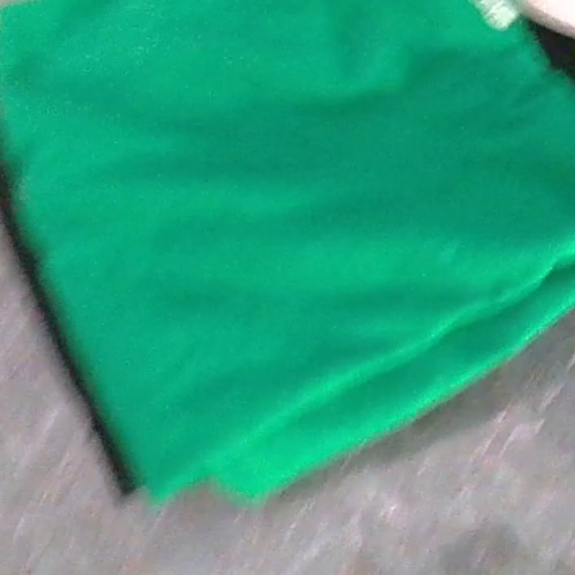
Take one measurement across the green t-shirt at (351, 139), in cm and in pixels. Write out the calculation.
Physical span: about 19.6 cm
Opposite edges: (48, 297), (535, 44)
Span in pixels = sqrt((535 - 48)^2 + (297 - 44)^2) = 549 px
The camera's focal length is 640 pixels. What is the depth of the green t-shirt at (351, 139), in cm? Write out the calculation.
Depth = focal length * physical span / span in pixels = 640 * 19.6 / 549 = 22.8 cm
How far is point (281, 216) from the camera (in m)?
0.22
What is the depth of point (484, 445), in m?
0.24
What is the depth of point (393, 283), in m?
0.20
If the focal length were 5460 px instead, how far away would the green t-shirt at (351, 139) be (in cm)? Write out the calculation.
Depth = focal length * physical span / span in pixels = 5460 * 19.6 / 549 = 194.9 cm
